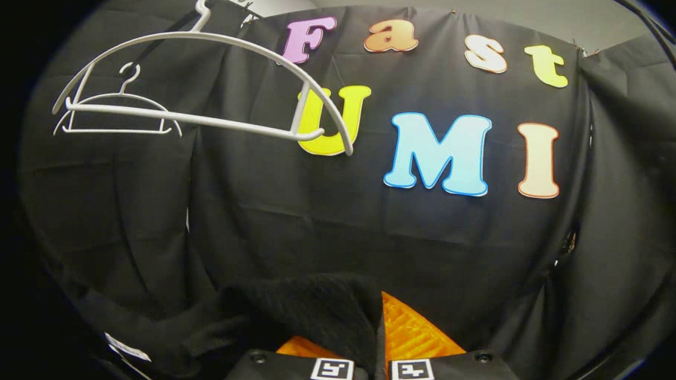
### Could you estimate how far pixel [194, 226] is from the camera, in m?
About 1.023 m from the camera.

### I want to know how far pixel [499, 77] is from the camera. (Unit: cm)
64.3 cm or so.

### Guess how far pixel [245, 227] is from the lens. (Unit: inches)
36.1 in from the camera.

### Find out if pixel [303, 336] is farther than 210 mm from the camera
no

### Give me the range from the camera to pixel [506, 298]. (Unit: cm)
Close to 61.2 cm.

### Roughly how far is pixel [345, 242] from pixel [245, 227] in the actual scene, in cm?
About 42.6 cm apart.

